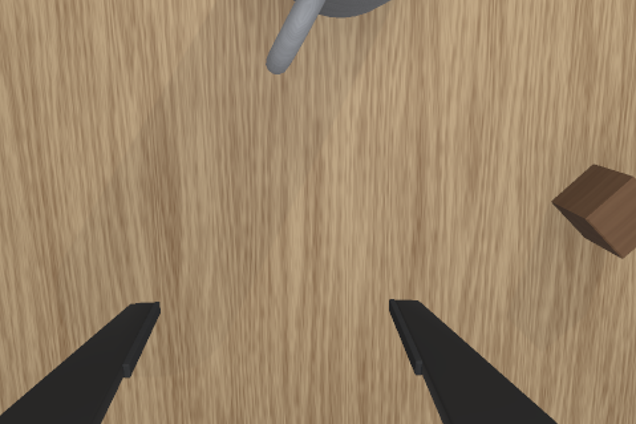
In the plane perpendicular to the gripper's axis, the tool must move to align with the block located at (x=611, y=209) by 17 centimeters to the right and 0 centimeters up.
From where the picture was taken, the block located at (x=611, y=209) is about 23 centimeters away.
